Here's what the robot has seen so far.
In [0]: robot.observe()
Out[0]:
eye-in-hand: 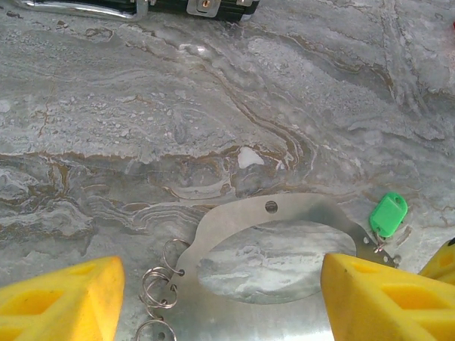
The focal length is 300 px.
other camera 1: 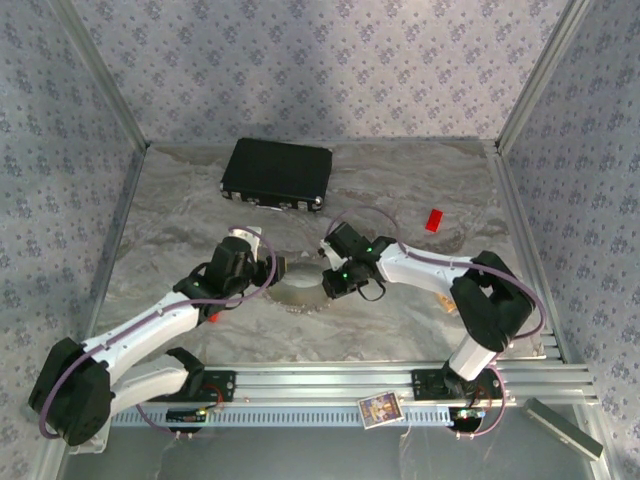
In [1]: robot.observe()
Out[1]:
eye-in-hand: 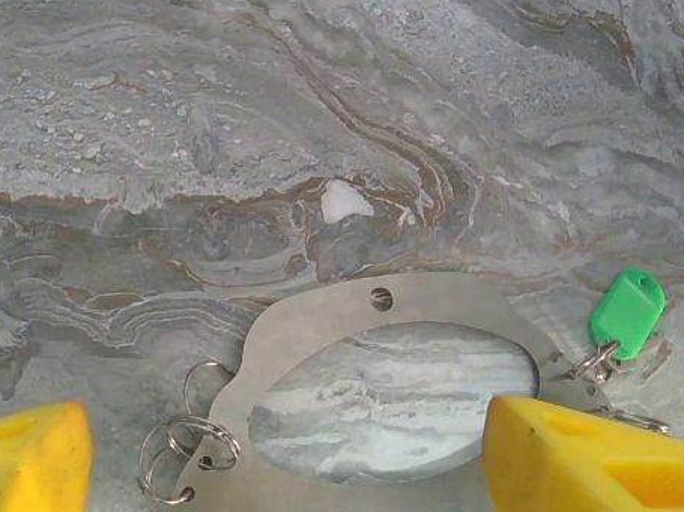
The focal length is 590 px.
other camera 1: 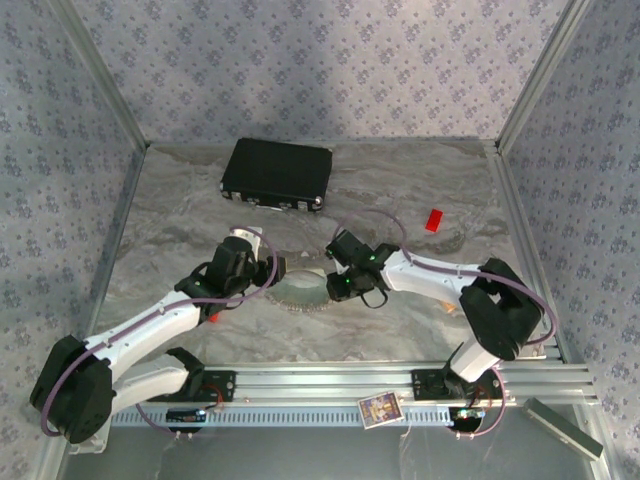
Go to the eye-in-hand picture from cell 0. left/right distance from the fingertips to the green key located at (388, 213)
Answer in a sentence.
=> Measured sideways from the fingers, the position of the green key located at (388, 213) is 14.1 cm to the right.
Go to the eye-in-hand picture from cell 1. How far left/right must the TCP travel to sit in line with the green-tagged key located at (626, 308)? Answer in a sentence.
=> The TCP must translate sideways to align with the green-tagged key located at (626, 308), by 14.3 cm to the right.
